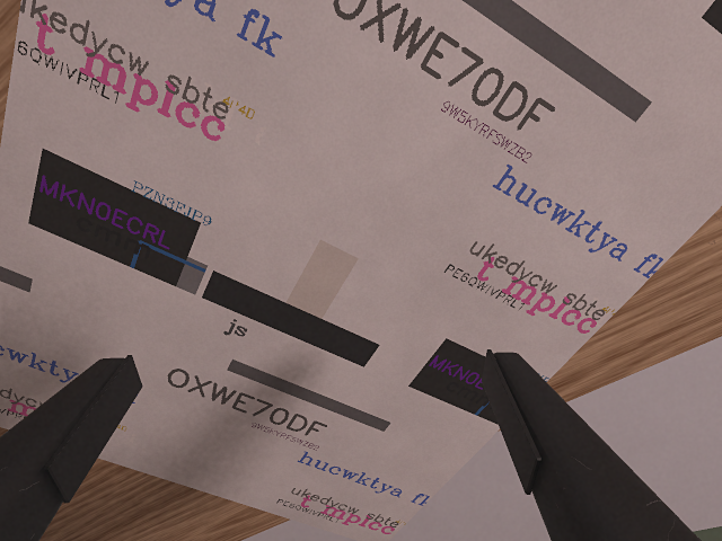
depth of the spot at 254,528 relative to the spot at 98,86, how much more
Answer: 10 centimetres.
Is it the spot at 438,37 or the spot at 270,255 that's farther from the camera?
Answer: The spot at 270,255.
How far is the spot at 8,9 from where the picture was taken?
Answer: 11 centimetres.
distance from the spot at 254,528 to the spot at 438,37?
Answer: 24 centimetres.
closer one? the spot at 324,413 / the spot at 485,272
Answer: The spot at 485,272.
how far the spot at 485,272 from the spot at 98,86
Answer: 13 centimetres.
